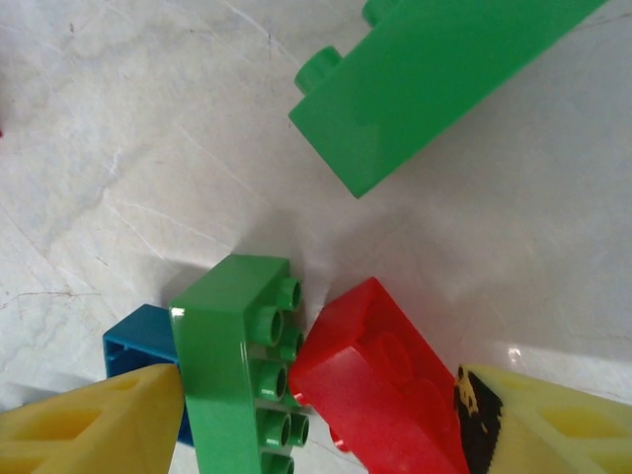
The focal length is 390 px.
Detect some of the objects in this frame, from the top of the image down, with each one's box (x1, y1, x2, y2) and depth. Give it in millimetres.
1. green toy brick: [289, 0, 605, 197]; 58 mm
2. green toy brick: [170, 255, 309, 474]; 86 mm
3. red toy brick: [289, 277, 468, 474]; 80 mm
4. blue toy brick: [103, 304, 194, 446]; 110 mm

